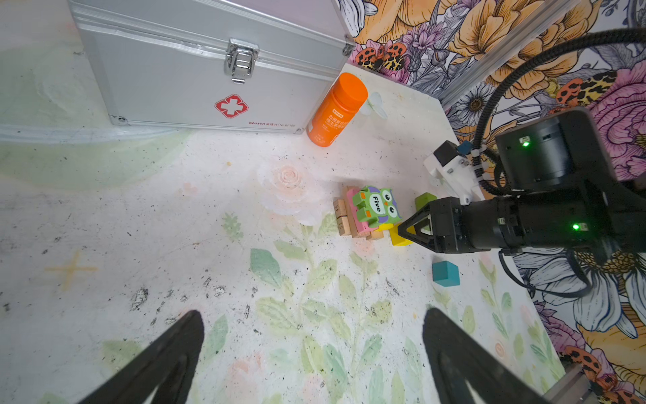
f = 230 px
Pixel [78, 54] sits 27.8 cm from the camera.
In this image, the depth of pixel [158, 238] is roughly 24.0 cm.
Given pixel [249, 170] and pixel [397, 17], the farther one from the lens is pixel [397, 17].
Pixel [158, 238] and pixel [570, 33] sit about 92.0 cm from each other.
